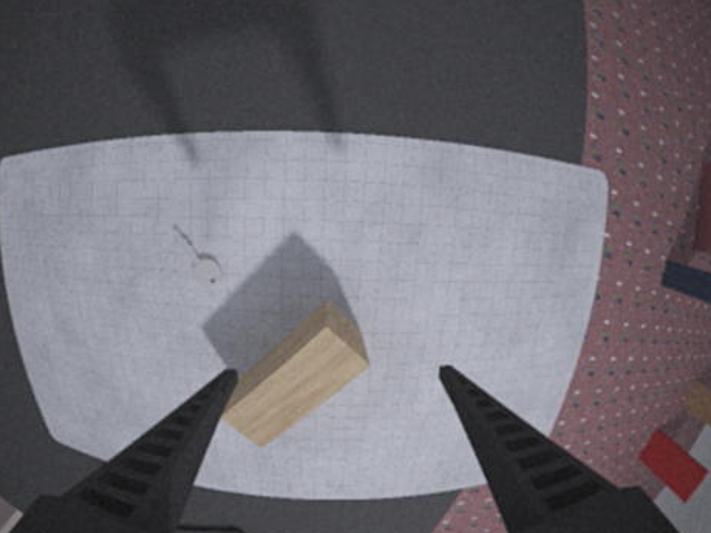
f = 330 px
Q1. Distance from the jaw tips to the key near <201, 266> along the approach axis, in mm? Leave out the unit.
A1. 94

Q2. What advance is still needed to bring the fingertips level with the block near <297, 376>, in mm? Leave out the unit.
A2. 50

Q3. How much should the hand move in the plane normal to the approach direction to point right at the key near <201, 266>, in mm?
A3. left 99, up 27

Q4. Give me the in-plane correction for aiming the gripper at the point at <428, 189>. (in mm)
A4. right 66, up 82

Q5. Which is nearer to the fingertips of the gripper, the point at <523, 351> or the point at <81, 339>?
A5. point at <523, 351>

Q6. Should the end effector go left or right so it's aligned with the block near <297, 376>?
A6. left

Q7. How far past the fingertips, in the pointing direction, is the point at <428, 189>, in mm? Leave out the unit.
A7. 104

